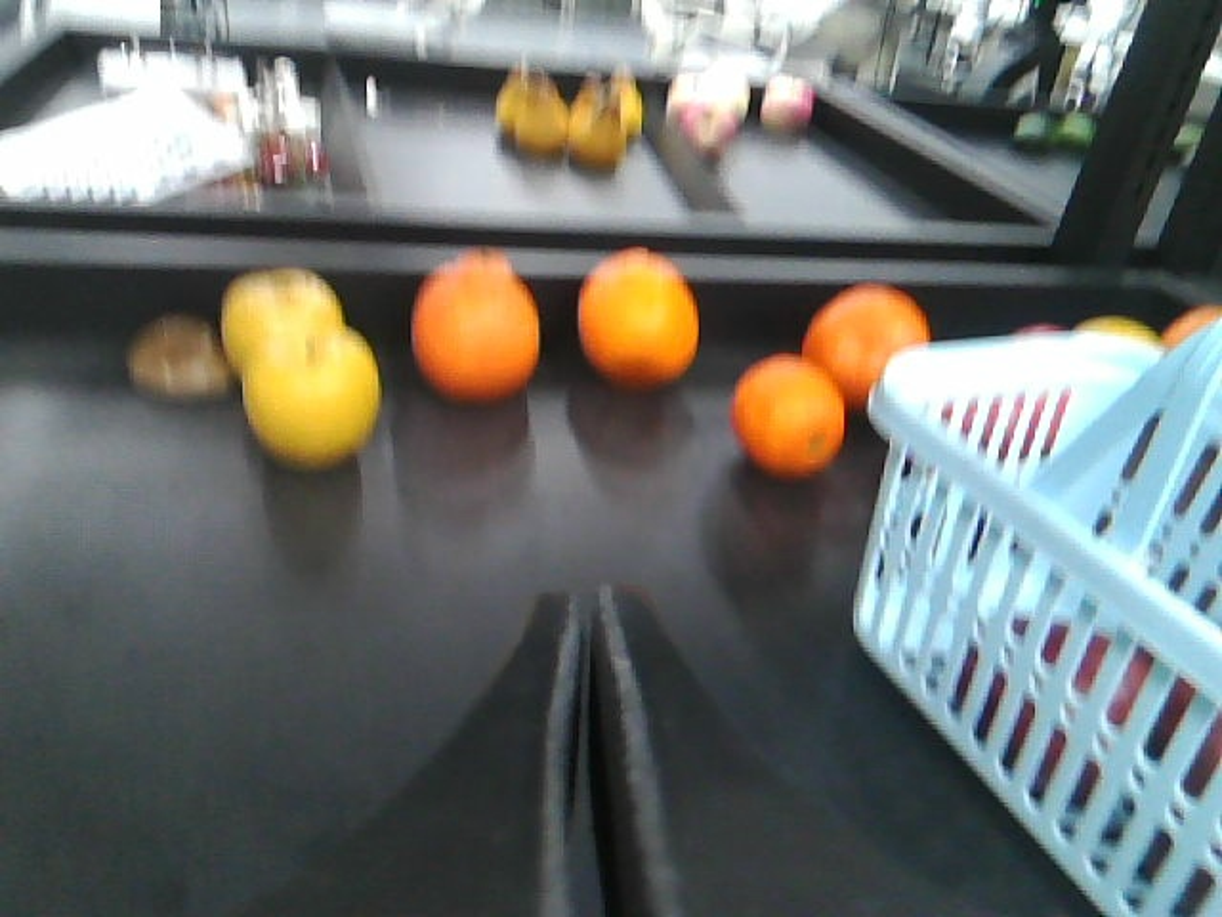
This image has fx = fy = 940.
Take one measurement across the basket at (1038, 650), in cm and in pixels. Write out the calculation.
True size ≈ 24.3 cm
Edges: (1038, 335), (1038, 839)
Size in pixels = 839 − 335 = 504 px
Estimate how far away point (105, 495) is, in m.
0.548
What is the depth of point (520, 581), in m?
0.524
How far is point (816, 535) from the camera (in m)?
0.597
